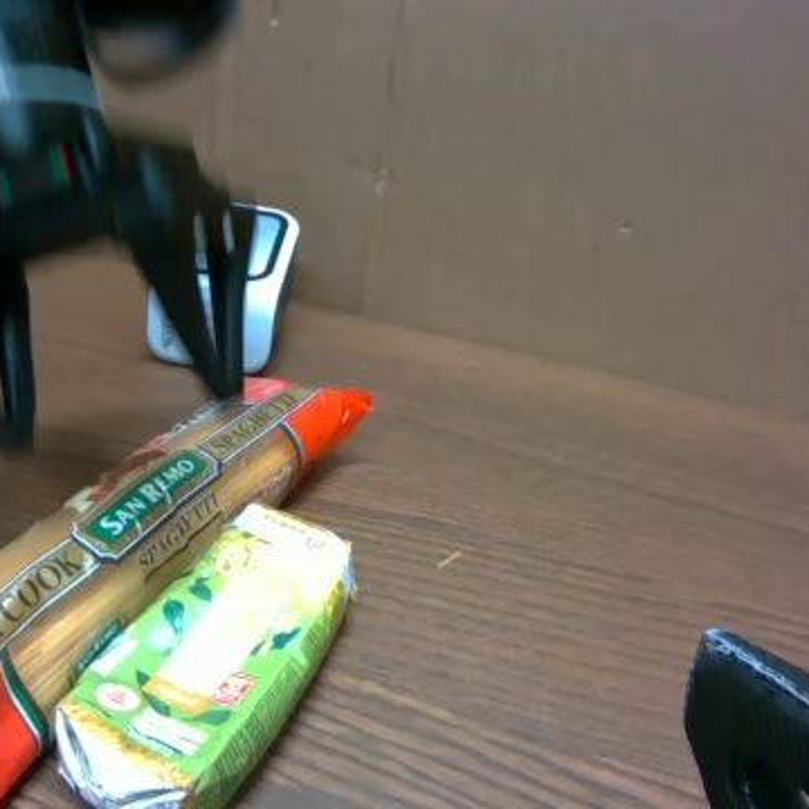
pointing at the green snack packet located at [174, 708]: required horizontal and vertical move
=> Left by 0.053 m, down by 0.124 m.
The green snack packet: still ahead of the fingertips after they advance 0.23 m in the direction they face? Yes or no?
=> No.
